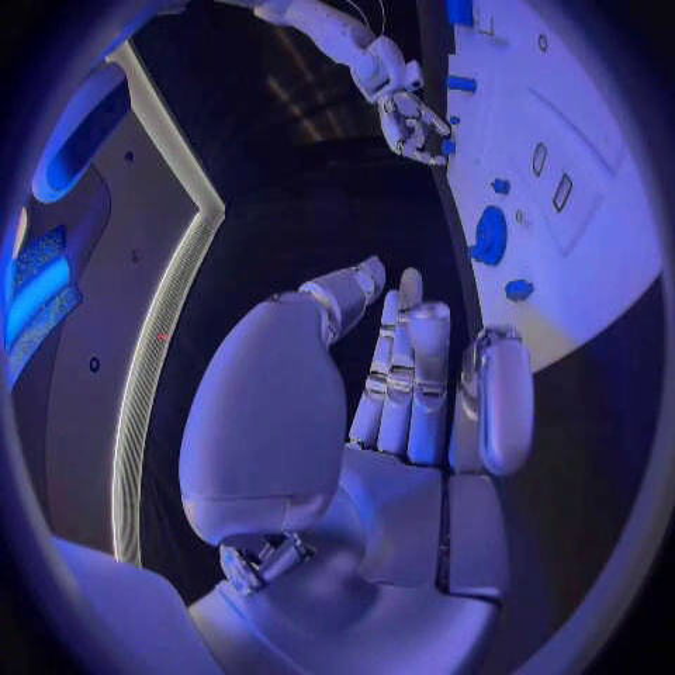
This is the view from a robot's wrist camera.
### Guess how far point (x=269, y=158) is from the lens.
120.1cm

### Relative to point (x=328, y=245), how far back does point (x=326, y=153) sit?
26.2cm

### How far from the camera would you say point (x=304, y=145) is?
112.2cm

